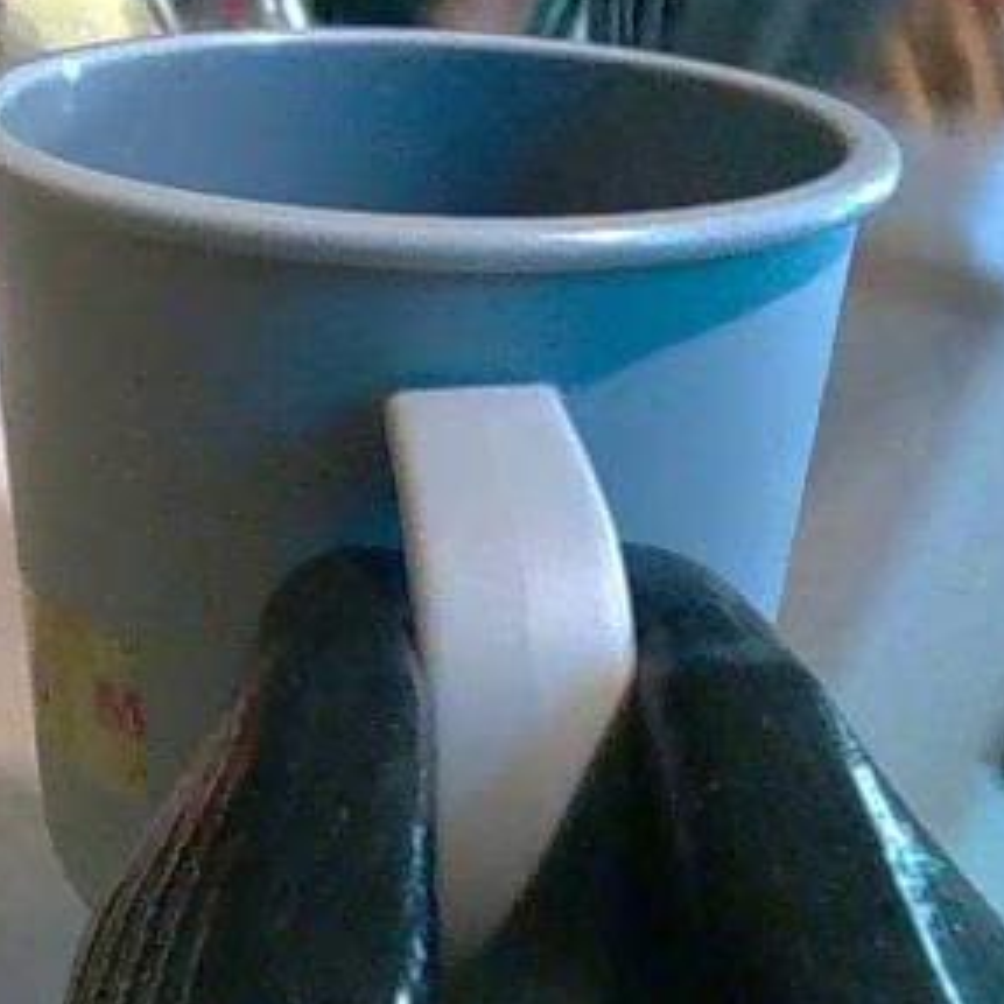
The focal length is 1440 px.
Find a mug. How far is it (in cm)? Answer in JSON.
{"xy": [477, 306], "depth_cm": 9.2}
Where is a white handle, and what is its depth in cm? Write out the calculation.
Pixel: (505, 526)
Endpoints: (428, 675), (633, 652)
Size in pixels = sqrt((633 - 428)**2 + (675 - 652)**2) = 206 px
True size ~ 1.1 cm
Depth = focal length * true size / size in pixels = 1440 * 1.1 / 206 = 7.7 cm
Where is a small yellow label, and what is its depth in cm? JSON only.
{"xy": [78, 659], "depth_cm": 12.7}
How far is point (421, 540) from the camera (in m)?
0.078
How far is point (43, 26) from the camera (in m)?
0.582
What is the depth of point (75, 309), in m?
0.106
